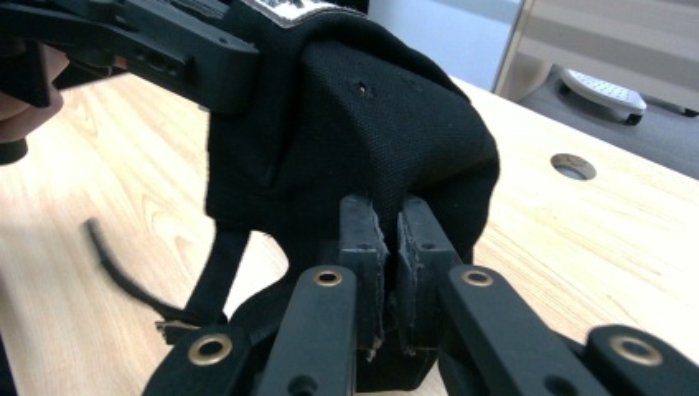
1. Which one is closer up, the point at (x=205, y=93) or the point at (x=32, y=370)?
point at (x=205, y=93)
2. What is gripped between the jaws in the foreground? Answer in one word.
Fabric
3. Distance of the spot at (x=124, y=279) from the lens (centimetres)?
28.3
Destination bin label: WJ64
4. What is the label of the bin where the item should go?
Bin WJ64
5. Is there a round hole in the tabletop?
Yes, there is.
6. Under 30 cm from the camera, the point at (x=355, y=56)? Return a boolean.
True
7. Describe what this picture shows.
A black gripper pinches a black fabric item with a dangling strap over a light wood table, while another dark gripper reaches in from the left.
8. Distance from camera: which is greater, the point at (x=101, y=363) or the point at (x=516, y=264)?
point at (x=516, y=264)
